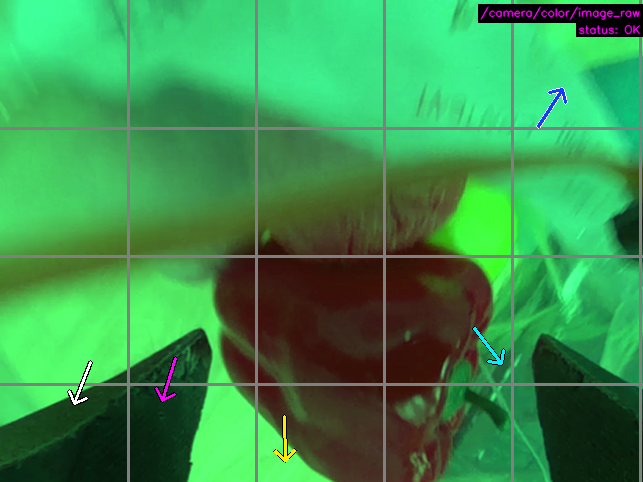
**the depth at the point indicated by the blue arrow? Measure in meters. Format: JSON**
{"estimate_m": 0.113}

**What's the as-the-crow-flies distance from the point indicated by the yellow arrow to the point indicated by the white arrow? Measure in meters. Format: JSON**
{"estimate_m": 0.256}

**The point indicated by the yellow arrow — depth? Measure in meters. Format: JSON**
{"estimate_m": 0.338}

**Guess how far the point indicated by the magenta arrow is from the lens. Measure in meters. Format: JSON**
{"estimate_m": 0.118}

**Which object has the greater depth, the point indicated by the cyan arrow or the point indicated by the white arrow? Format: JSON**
{"estimate": "point indicated by the cyan arrow"}

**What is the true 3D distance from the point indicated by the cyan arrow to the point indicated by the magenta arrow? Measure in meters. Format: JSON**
{"estimate_m": 0.301}

